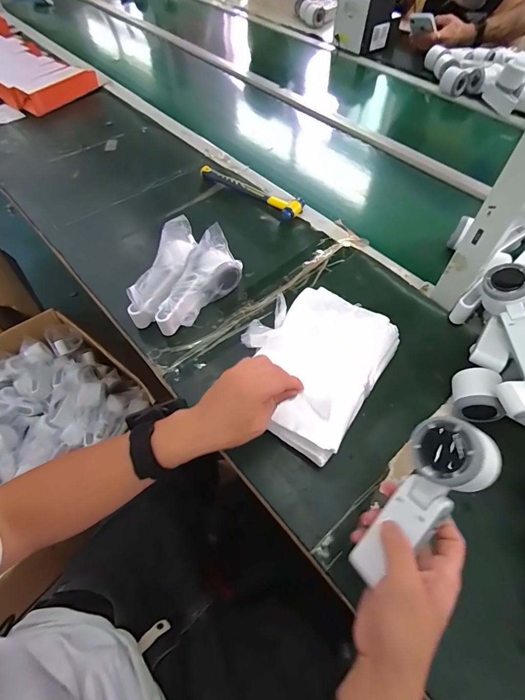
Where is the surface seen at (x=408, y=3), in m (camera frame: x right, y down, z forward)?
(0.559, -1.323, 1.378)

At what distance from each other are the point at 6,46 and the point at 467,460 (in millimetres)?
1571

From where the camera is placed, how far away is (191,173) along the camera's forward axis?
2.623ft

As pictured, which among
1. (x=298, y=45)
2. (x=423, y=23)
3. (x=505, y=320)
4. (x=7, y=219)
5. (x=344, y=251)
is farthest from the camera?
(x=7, y=219)

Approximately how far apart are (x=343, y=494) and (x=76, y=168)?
853 millimetres

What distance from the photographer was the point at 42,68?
39.40 inches

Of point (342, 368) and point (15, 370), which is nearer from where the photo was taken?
point (342, 368)

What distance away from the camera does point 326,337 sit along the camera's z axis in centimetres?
50.2

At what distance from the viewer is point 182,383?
1.680 feet

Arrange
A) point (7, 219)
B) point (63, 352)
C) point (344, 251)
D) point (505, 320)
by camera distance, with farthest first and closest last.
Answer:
1. point (7, 219)
2. point (63, 352)
3. point (344, 251)
4. point (505, 320)

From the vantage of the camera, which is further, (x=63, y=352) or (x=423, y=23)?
(x=423, y=23)

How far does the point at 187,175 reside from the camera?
79.7cm

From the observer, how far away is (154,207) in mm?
748

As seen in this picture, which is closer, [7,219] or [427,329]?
[427,329]

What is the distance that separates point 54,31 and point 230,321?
186.0 cm

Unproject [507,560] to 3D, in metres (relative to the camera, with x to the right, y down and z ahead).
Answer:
(0.271, 0.233, 0.399)

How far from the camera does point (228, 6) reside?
144.3cm

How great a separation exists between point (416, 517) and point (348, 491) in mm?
132

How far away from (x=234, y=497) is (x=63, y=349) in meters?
0.622

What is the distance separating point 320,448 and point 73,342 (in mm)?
818

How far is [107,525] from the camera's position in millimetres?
582

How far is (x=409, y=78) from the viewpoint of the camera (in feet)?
3.643

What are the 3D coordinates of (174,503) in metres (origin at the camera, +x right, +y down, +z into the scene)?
(-0.149, 0.261, 0.612)
